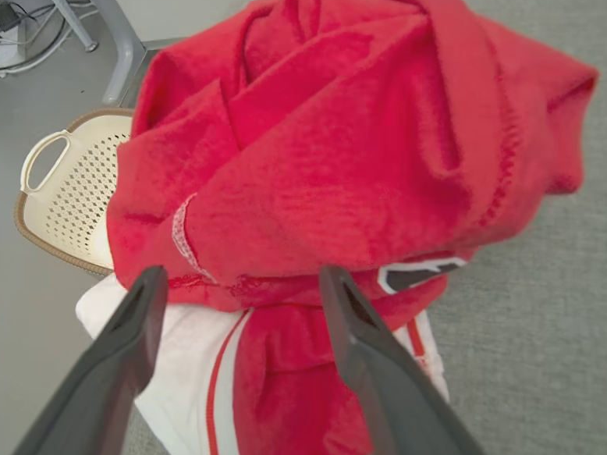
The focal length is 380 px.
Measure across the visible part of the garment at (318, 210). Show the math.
Physical size ≈ 13.6 cm
Opposite edges: (145, 79), (434, 298)
Size in the image = √((434 − 145)² + (298 − 79)²) = 363 px
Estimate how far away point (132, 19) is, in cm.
71.7
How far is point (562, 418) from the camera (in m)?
0.114
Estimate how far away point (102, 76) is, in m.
0.894
